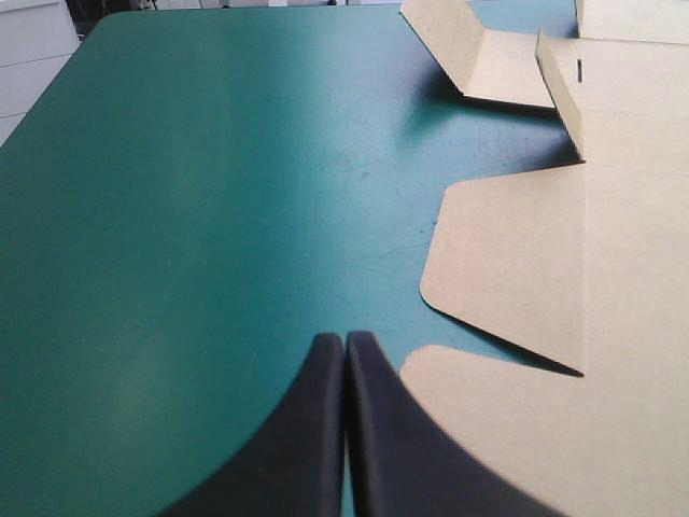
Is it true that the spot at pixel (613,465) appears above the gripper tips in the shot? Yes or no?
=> No
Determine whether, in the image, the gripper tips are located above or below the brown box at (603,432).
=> Above
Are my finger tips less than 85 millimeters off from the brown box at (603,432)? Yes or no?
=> No
